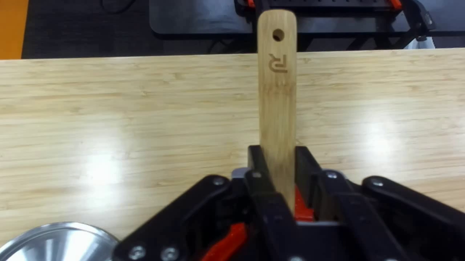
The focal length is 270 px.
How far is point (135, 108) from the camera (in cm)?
25.0
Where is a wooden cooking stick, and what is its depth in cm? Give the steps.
Position in the image: (277, 20)
Endpoints: (259, 111), (295, 111)
Apparent span = 295 − 259 = 36 px
Real span ≈ 2.2 cm
Distance = focal length × real span ÷ apparent span = 270 × 2.2 ÷ 36 = 16.5 cm
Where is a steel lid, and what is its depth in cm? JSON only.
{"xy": [67, 241], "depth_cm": 20.2}
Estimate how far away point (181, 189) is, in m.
0.231
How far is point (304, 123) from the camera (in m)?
0.268
